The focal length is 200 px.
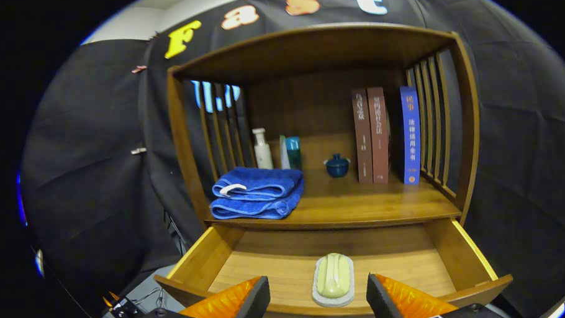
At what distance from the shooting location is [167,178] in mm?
1250

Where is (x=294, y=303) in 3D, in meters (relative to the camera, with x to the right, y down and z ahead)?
(0.008, 0.276, 0.261)

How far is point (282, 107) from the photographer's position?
2.137 feet

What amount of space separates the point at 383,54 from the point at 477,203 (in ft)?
2.813

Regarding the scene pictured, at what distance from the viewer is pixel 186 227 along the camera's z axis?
1295 millimetres

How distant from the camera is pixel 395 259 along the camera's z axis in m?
0.303

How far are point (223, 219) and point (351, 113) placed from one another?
49.0 cm

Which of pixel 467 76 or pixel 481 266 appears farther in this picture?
pixel 467 76

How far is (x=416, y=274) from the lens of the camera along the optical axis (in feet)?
0.794

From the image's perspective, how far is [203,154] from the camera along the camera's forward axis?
1.138 meters

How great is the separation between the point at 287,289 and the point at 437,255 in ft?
1.012

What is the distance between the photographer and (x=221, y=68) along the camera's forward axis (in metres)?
0.421

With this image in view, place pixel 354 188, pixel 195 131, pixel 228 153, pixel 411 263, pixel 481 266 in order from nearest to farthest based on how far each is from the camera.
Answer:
pixel 481 266 → pixel 411 263 → pixel 354 188 → pixel 228 153 → pixel 195 131

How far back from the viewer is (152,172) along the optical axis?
3.926ft

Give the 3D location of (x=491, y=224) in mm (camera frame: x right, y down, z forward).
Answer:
(915, 283, 489)

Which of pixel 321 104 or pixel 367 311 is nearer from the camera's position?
pixel 367 311

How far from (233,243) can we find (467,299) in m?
0.489

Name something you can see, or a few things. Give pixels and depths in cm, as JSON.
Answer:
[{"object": "small teal box", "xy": [292, 153], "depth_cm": 54.8}, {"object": "countertop", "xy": [363, 205], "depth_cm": 36.1}, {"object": "scrub brush", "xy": [333, 280], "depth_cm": 26.7}, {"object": "white bottle", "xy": [262, 149], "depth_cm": 57.4}, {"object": "blue lidded pot", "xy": [338, 166], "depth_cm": 52.7}]
